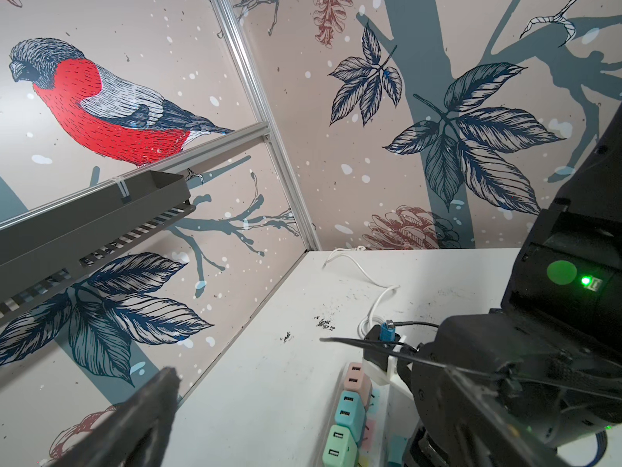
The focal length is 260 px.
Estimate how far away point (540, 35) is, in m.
0.439
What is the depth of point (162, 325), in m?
0.572
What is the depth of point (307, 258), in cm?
87.5
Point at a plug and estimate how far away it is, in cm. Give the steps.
Location: (340, 451)
Endpoints: (325, 444), (357, 451)
Span in the image = √((357 − 325)² + (451 − 444)²) = 33 px
True span ≈ 4.0 cm
Depth = focal length × true span / span in the image = 260 × 4.0 / 33 = 31.5 cm
